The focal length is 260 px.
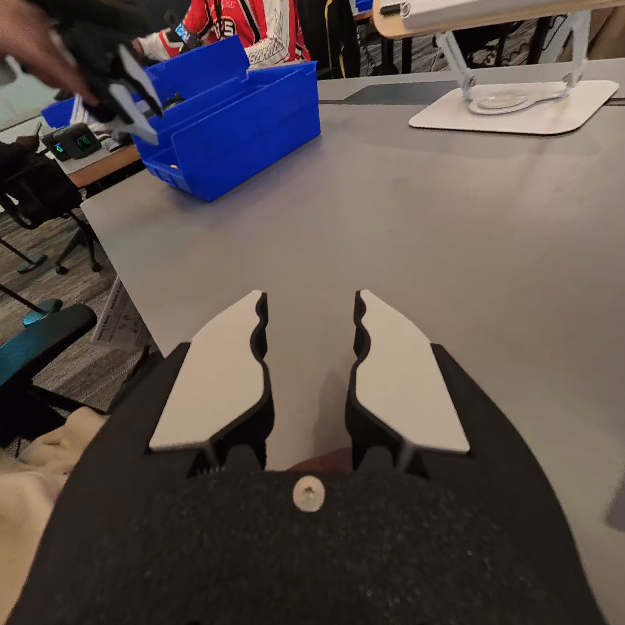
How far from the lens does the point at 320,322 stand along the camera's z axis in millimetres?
223

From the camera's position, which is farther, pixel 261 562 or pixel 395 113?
pixel 395 113

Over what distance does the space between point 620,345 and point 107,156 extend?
89.7 cm

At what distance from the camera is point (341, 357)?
0.20 metres

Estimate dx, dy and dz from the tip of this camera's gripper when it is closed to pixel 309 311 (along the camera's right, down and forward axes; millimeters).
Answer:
(-2, 8, 91)

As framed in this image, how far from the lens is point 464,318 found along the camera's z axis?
0.633 feet

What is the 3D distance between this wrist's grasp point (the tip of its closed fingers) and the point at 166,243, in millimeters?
329

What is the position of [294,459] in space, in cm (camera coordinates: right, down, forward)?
(-1.1, 9.0, 16.1)

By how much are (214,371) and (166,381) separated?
0.01m

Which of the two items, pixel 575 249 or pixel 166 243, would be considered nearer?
pixel 575 249

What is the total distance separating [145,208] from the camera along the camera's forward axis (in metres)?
0.49

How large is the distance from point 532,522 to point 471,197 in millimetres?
309

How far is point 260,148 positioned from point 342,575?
509 millimetres

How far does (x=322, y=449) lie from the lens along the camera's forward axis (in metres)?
0.16

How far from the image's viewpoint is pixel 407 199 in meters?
0.31

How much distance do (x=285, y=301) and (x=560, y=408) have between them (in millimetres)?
203

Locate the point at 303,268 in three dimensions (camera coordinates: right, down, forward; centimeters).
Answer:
(-0.9, -4.6, 27.3)

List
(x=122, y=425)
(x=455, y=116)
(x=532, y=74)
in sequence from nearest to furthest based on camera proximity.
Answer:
(x=122, y=425), (x=455, y=116), (x=532, y=74)

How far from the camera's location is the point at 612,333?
6.39 inches

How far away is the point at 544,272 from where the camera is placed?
20.1 cm

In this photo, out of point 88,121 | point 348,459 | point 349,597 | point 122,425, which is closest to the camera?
point 349,597

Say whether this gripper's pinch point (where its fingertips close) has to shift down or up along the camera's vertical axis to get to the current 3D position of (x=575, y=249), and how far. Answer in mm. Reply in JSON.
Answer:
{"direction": "up", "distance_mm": 40}

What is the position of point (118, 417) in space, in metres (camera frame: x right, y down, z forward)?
(-0.049, 0.027, 0.067)

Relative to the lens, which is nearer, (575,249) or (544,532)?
(544,532)

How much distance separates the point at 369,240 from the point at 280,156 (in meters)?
0.30

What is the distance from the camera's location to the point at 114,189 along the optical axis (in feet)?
1.99

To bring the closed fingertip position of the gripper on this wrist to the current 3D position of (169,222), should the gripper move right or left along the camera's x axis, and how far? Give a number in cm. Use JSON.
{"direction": "left", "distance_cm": 22.9}
